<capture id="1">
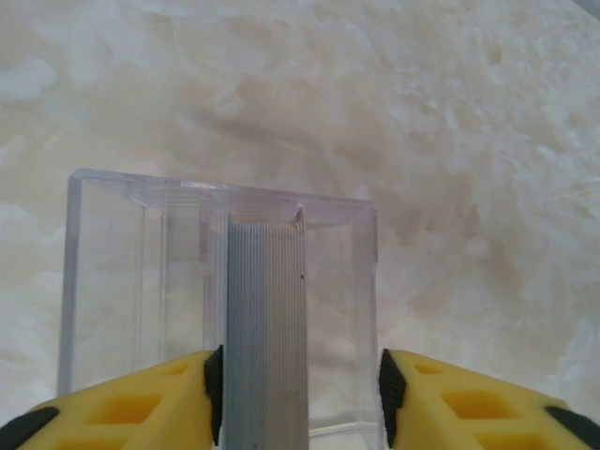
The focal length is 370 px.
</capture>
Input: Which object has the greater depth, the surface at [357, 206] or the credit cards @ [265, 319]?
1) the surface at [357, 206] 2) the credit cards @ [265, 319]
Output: 1) the surface at [357, 206]
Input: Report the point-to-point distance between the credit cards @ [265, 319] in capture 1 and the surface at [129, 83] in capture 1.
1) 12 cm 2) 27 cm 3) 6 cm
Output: 1) 12 cm
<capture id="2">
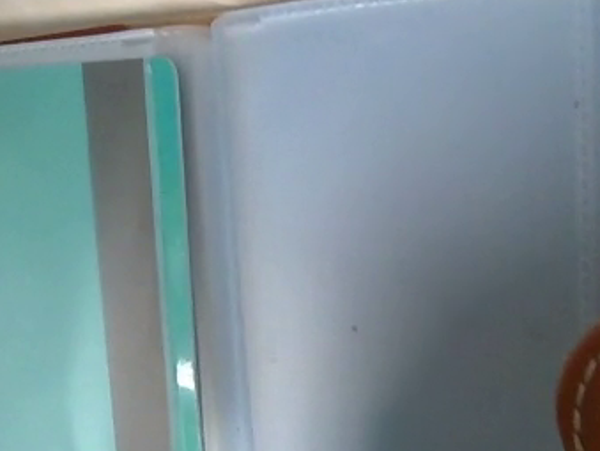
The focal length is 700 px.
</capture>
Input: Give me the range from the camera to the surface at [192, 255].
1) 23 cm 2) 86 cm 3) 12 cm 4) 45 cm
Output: 3) 12 cm
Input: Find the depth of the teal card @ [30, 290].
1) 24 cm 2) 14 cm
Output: 2) 14 cm
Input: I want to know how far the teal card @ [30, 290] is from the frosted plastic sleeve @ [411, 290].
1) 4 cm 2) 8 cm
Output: 2) 8 cm
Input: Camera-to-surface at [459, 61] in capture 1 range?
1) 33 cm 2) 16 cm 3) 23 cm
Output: 3) 23 cm
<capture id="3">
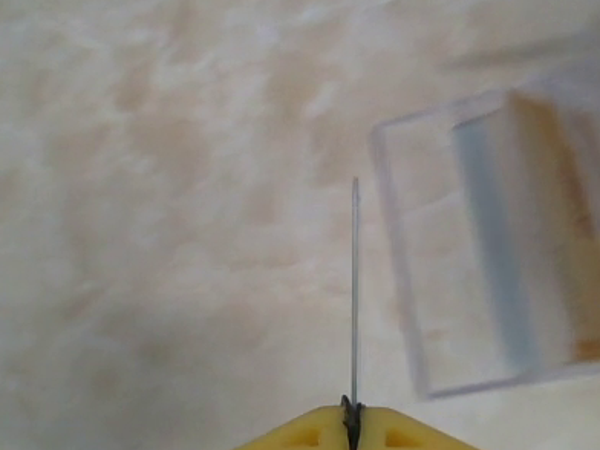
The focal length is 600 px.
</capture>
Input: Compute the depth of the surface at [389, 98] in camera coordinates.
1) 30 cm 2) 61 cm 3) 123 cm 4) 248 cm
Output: 1) 30 cm
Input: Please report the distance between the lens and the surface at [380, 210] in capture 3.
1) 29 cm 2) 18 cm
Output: 1) 29 cm
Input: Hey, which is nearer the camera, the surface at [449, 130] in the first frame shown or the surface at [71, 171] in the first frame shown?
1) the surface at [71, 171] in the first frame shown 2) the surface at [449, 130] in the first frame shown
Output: 1) the surface at [71, 171] in the first frame shown
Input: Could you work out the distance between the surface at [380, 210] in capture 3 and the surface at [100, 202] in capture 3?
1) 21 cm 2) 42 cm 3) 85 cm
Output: 1) 21 cm
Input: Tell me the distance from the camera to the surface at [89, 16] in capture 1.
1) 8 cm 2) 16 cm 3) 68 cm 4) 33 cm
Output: 2) 16 cm
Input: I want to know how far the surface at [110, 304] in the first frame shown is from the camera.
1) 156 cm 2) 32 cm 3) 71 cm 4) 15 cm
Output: 4) 15 cm
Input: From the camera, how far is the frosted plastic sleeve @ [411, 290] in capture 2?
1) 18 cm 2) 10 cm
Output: 2) 10 cm
